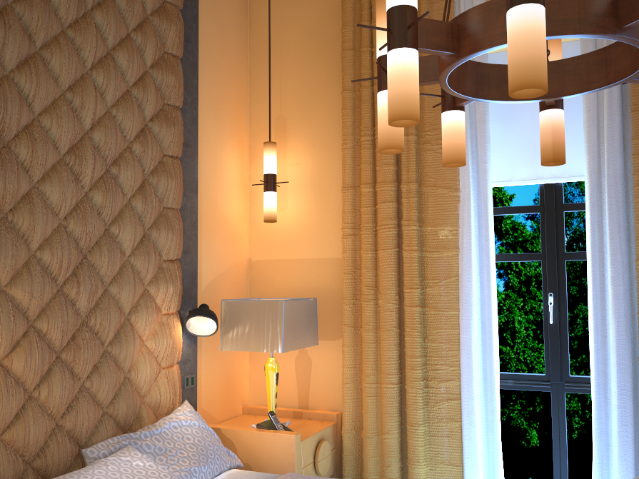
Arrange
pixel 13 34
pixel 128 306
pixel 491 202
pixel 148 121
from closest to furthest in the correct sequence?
pixel 13 34
pixel 128 306
pixel 148 121
pixel 491 202

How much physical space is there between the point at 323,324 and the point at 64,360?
182 cm

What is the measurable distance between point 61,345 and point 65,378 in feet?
0.48

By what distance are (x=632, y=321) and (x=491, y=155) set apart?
131 centimetres

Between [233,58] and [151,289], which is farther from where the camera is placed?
[233,58]

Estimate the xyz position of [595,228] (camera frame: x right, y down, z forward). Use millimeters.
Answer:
(1524, -63, 3496)

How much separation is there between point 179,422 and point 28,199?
1355 mm

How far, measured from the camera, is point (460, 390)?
3.69m

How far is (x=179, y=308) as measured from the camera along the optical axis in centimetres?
358

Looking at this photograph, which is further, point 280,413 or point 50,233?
point 280,413

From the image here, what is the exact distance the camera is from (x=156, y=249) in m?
3.39

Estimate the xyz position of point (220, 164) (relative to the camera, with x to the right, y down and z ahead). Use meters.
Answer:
(-0.65, -0.49, 4.18)

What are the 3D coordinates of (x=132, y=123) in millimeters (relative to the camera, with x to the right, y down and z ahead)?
(-956, -595, 3238)

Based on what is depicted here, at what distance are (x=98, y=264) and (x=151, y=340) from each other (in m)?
0.56

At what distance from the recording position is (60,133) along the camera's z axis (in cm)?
280

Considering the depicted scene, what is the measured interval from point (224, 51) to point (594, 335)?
292 cm

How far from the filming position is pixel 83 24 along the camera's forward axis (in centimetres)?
296

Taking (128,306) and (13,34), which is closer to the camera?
(13,34)

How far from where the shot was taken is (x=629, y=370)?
10.9 feet

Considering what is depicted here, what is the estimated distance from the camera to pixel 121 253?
3.13 metres

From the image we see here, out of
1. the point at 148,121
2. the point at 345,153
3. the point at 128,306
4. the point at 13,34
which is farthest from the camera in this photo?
the point at 345,153

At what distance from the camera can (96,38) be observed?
3.02 meters

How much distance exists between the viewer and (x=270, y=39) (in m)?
4.51
